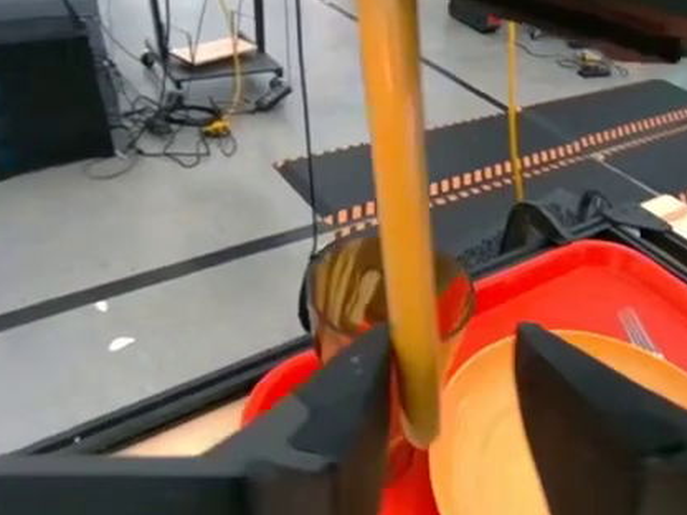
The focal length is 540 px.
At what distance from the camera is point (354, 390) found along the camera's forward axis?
7.6cm

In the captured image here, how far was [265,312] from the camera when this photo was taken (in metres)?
1.597

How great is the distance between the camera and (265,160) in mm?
2279

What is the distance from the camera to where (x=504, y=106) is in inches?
114.01

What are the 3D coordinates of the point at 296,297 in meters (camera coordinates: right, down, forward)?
(-0.137, 0.123, 1.650)

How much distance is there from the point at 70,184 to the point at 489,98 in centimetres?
212.6

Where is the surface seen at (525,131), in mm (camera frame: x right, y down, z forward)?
(928, -643, 2628)

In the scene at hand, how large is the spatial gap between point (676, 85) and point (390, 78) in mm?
4040

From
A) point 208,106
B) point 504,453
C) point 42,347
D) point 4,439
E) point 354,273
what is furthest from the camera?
point 208,106

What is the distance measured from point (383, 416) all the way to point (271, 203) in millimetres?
1986

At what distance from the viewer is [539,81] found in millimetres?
3191

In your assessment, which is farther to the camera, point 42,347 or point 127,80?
point 127,80

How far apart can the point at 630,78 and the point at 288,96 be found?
89.28 inches

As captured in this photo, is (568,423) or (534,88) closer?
(568,423)

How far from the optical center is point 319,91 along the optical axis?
2.883 metres

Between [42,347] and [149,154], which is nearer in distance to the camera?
[42,347]

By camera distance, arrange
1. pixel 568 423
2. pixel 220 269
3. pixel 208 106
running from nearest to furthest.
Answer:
pixel 568 423 < pixel 220 269 < pixel 208 106

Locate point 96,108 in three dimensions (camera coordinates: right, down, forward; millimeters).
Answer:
(-921, -563, 2130)

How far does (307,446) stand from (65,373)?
1.554 meters

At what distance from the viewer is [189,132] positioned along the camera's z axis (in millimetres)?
2440

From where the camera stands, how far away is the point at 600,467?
0.066 meters

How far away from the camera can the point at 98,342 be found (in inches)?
59.27

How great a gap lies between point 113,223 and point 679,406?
2.034 m
